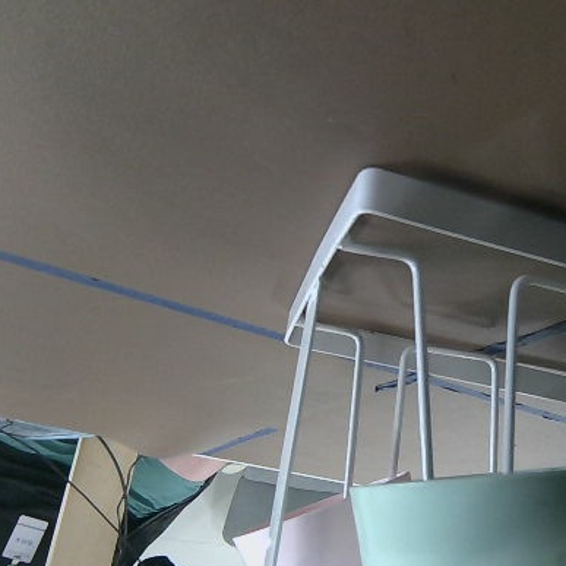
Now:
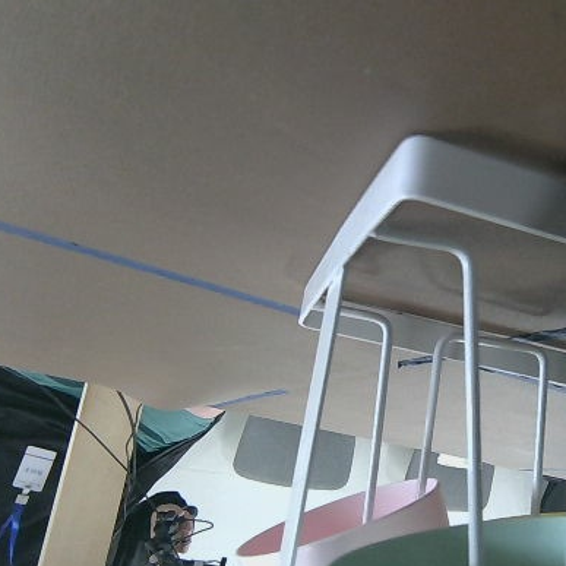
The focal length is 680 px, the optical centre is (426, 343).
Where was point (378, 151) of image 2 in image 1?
[342, 182]
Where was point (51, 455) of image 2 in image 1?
[43, 525]
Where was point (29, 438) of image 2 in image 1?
[21, 507]
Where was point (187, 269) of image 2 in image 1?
[189, 299]
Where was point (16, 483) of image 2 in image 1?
[6, 553]
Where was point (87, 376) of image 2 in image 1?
[86, 426]
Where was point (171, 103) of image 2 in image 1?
[185, 149]
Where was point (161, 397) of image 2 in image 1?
[156, 445]
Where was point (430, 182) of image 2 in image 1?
[383, 200]
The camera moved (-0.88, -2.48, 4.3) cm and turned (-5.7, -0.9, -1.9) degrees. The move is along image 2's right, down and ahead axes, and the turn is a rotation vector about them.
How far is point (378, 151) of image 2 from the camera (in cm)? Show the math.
In image 1: (342, 182)
Lens distortion: small
Without the rotation = (342, 182) rotated by (5.7, 0.9, 1.9) degrees = (357, 106)
Parallax in y = 106 - 151 = -45 px
Pixels from centre = 106 - 343 = -237 px
Depth = (focal length * move down - pixels from centre * move ahead) / parallax = (680 * (-2.48) - (-237) * 4.3) / (-45) = (-1686.4 - (-1019.1)) / (-45) = -667.3 / (-45) = 14.8 cm
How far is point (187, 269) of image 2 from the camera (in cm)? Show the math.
In image 1: (189, 299)
Lens distortion: small
Without the rotation = (189, 299) rotated by (5.7, 0.9, 1.9) degrees = (201, 223)
Parallax in y = 223 - 269 = -46 px
Pixels from centre = 223 - 343 = -120 px
Depth = (focal length * move down - pixels from centre * move ahead) / parallax = (680 * (-2.48) - (-120) * 4.3) / (-46) = (-1686.4 - (-516)) / (-46) = -1170.4 / (-46) = 25.4 cm
